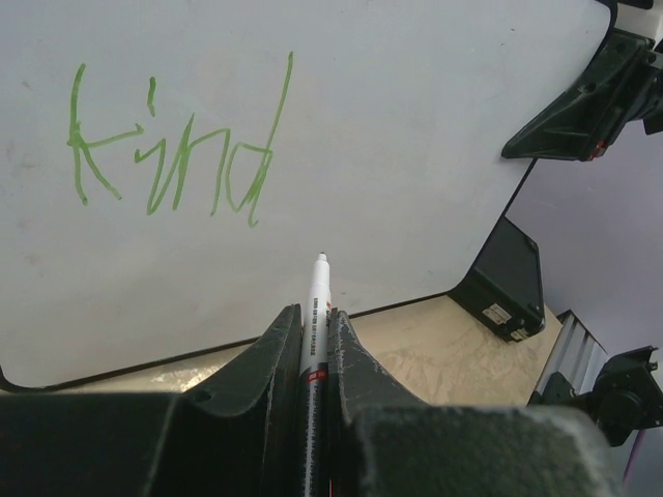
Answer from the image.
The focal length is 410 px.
The surface at (214, 50) appears at a camera distance of 7 inches.
The camera sees the whiteboard at pixel (413, 136) at a depth of 11 inches.
The real-world distance between the whiteboard at pixel (413, 136) and the surface at (214, 50) is approximately 6 inches.
From the viewpoint of this photo, the surface at (577, 72) is 14 inches away.
The actual distance between the surface at (256, 295) and the surface at (204, 377) is close to 3 inches.
distance from the surface at (577, 72) to the surface at (157, 88) is roughly 13 inches
